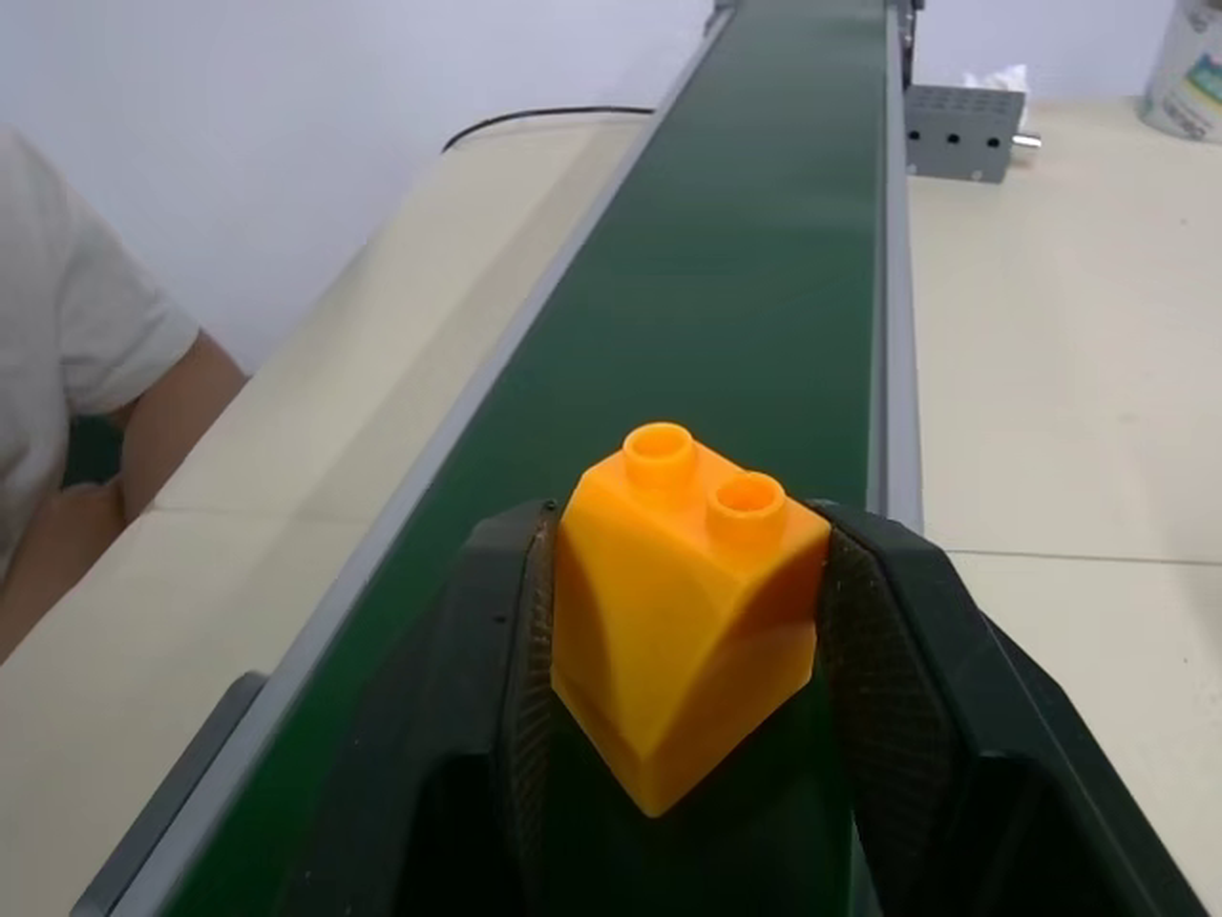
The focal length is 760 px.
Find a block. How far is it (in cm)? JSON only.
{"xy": [682, 608], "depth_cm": 8.5}
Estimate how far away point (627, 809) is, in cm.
9.2
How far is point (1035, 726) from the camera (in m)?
0.061
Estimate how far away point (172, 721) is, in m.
0.195
